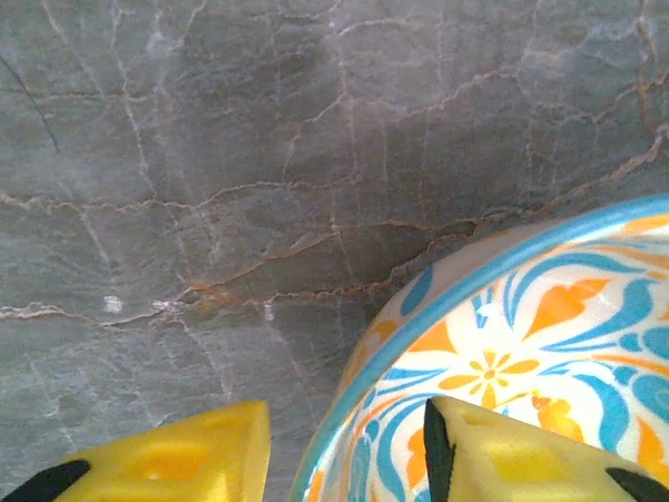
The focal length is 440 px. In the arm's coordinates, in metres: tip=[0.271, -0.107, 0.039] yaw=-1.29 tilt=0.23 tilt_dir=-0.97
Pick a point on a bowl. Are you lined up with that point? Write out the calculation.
Bowl: pixel (559, 325)
Going straight down, the gripper lands at: (320, 346)
Gap right in the picture ~ 0.062 m
Gap up in the picture ~ 0.006 m
Picture right, in the arm's axes = (cos(yaw), sin(yaw)) = (cos(-1.29), sin(-1.29)) = (0.277, -0.961)
Picture up, in the arm's axes = (-sin(yaw), cos(yaw)) = (0.961, 0.277)
Move = gap right * picture right + gap up * picture up = 0.062 * (0.277, -0.961) + 0.006 * (0.961, 0.277) = (0.023, -0.058) m
Target = tip + move = (0.271, -0.107) + (0.023, -0.058) = (0.294, -0.165) m
Length of the move = sqrt(0.023**2 + (-0.058)**2) = 0.062 m
Lined up (within 0.02 m)? 0.062 >= 0.02, so no
